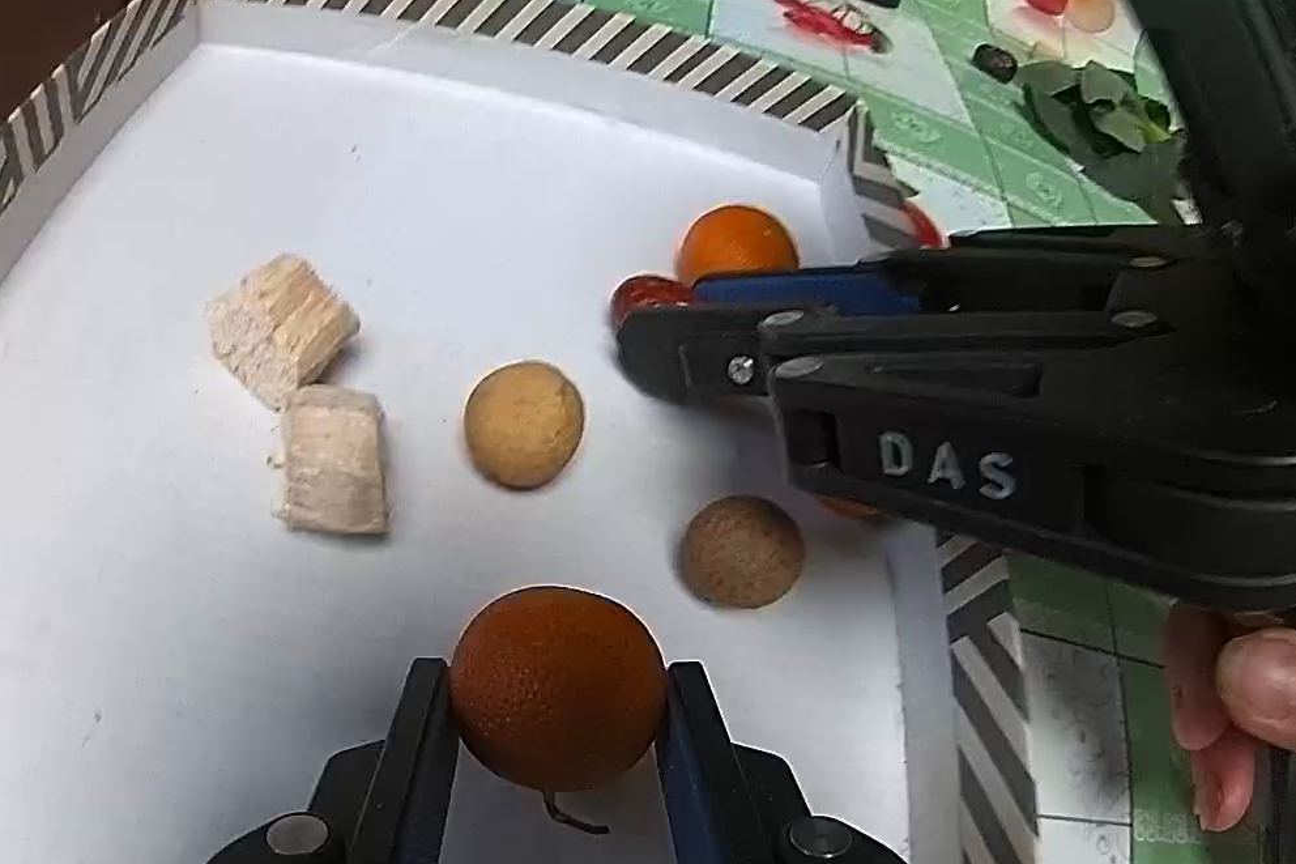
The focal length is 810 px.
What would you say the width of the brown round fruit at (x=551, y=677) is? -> 3.0 centimeters
